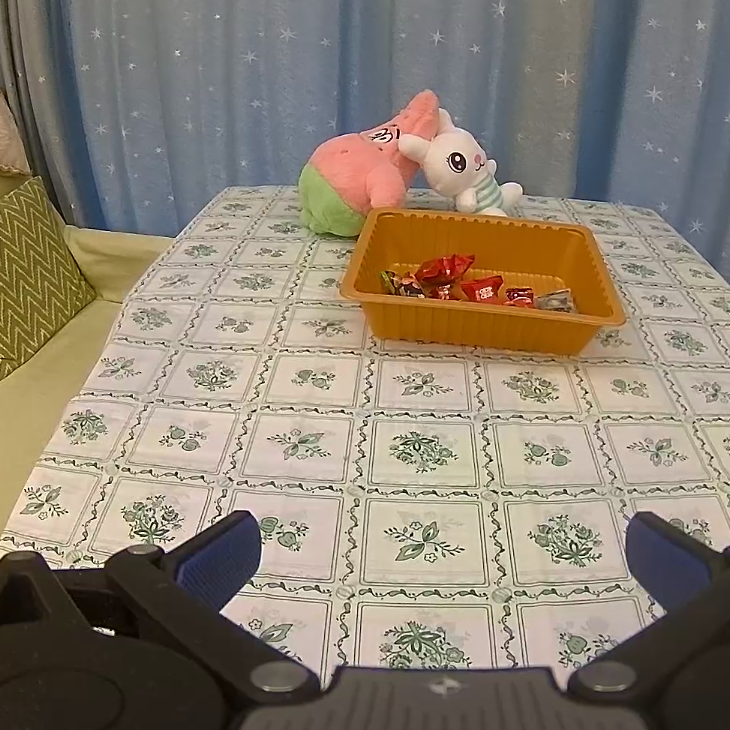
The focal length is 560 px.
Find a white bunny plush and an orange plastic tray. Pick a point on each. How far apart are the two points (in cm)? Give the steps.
White bunny plush: pixel (457, 167), depth ≈ 71.8 cm
Orange plastic tray: pixel (540, 256), depth ≈ 66.8 cm
Difference across the image ≈ 16.8 cm
Depth difference = 71.8 - 66.8 = 5.0 cm
Straight-line distance = sqrt(difference across the image^2 + depth difference^2) = sqrt(16.8^2 + 5.0^2) = 17.5 cm
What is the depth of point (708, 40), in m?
0.77
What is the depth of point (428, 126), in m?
0.72
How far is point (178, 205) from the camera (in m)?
1.21
